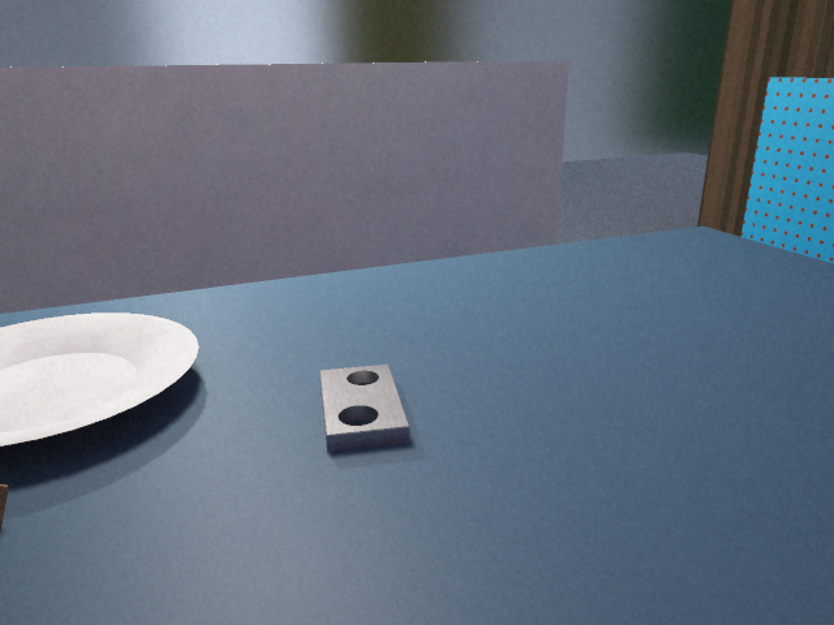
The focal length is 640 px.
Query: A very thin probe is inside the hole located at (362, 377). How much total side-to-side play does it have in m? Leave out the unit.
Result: 0.017
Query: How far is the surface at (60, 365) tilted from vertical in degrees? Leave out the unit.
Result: 90
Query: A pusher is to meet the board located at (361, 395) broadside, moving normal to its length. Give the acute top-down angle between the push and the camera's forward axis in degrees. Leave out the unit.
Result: 79
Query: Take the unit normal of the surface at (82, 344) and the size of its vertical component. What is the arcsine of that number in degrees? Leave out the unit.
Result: 63
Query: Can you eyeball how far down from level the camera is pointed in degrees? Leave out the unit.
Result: 21
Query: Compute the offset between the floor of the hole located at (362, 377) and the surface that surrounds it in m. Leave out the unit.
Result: 0.007
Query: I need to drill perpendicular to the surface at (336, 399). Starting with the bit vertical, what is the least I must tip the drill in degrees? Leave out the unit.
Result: 0
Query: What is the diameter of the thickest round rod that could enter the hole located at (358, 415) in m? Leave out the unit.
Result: 0.019
